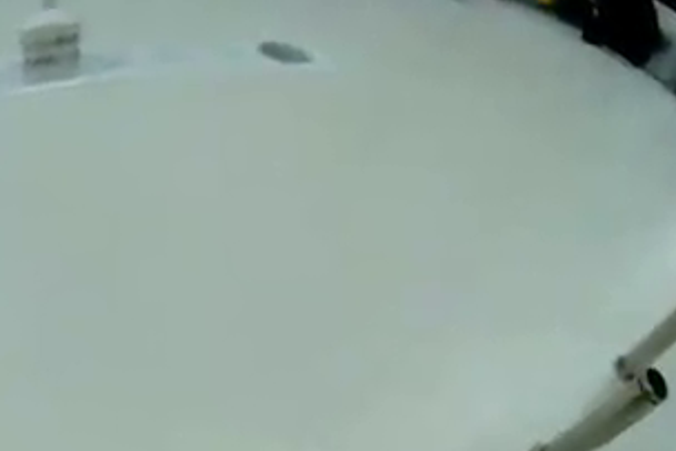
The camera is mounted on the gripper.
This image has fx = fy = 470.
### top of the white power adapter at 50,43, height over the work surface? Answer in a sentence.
It reaches 4.2 centimetres.

